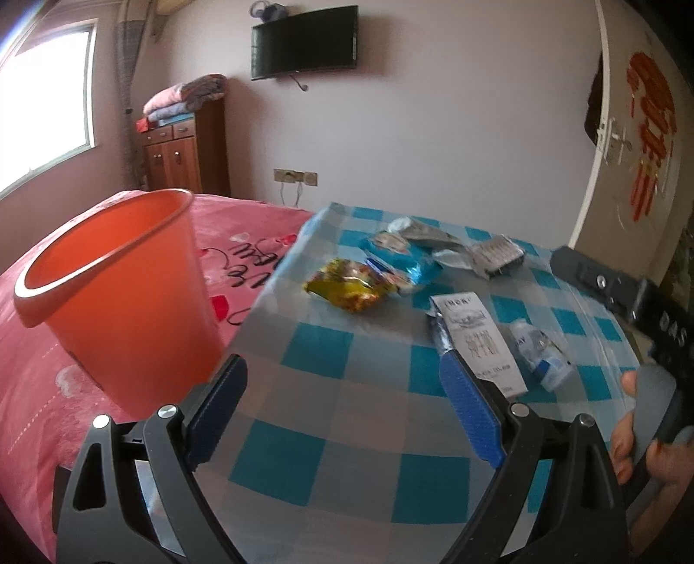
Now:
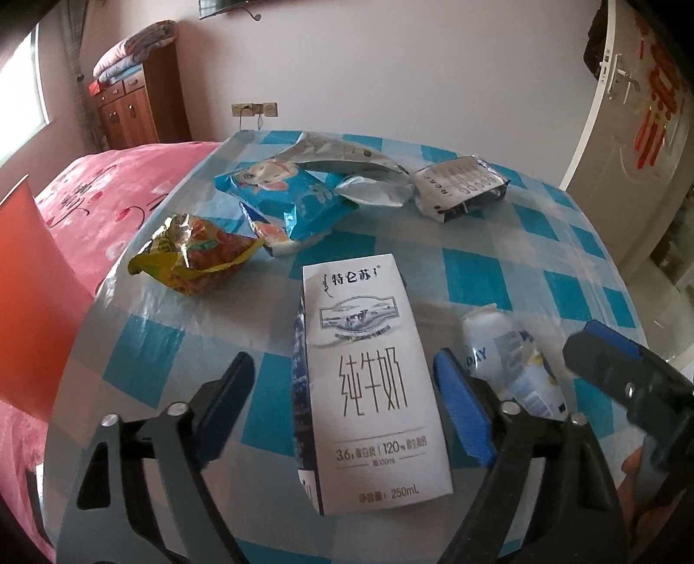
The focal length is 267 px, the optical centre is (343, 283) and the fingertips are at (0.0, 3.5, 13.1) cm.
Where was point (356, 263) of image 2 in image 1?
[458, 296]
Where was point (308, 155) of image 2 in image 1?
[417, 234]
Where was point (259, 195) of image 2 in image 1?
[393, 255]
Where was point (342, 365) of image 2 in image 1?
[466, 338]
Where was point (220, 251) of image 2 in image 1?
[377, 285]
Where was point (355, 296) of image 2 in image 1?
[462, 310]
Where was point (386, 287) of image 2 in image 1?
[476, 306]
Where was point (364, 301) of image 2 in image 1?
[468, 312]
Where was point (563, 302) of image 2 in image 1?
[565, 325]
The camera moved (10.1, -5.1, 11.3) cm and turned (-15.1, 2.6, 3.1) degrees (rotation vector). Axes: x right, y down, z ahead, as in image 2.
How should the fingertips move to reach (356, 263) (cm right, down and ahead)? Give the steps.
Same point in image 1: (458, 296)
Lens distortion: too large to triangulate
Depth ≈ 14.5 cm
Right of the camera = (x - centre x) · depth / focal length = (356 - 343) · 14.5 / 267 = 0.7 cm
Down from the camera = (y - centre y) · depth / focal length = (263 - 283) · 14.5 / 267 = -1.1 cm
Offset = (right, down, depth) - fingertips = (0.7, -1.1, 14.5) - (0.0, 3.5, 13.1) = (0.7, -4.6, 1.4) cm
Is that point where the fingertips would close? no
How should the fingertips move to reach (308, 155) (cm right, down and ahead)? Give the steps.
Same point in image 1: (417, 234)
Lens distortion: too large to triangulate
Depth ≈ 19.0 cm
Right of the camera ≈ -2.7 cm
Down from the camera ≈ -10.0 cm
Offset = (right, down, depth) - fingertips = (-2.7, -10.0, 19.0) - (0.0, 3.5, 13.1) = (-2.7, -13.5, 5.9) cm
Is that point where the fingertips would close? no
